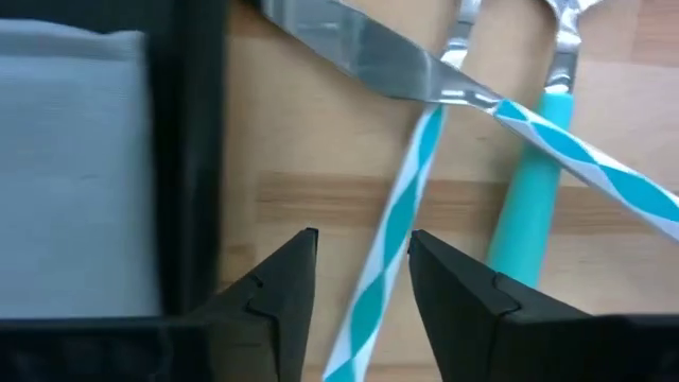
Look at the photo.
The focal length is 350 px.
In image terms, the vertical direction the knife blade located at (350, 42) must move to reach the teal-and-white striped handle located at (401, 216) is down.
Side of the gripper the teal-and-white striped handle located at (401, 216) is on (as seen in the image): right
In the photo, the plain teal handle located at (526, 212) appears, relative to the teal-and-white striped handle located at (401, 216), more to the right.
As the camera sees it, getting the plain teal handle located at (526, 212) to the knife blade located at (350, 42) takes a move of 5.7 centimetres to the left, 5.6 centimetres up and 0.3 centimetres forward.
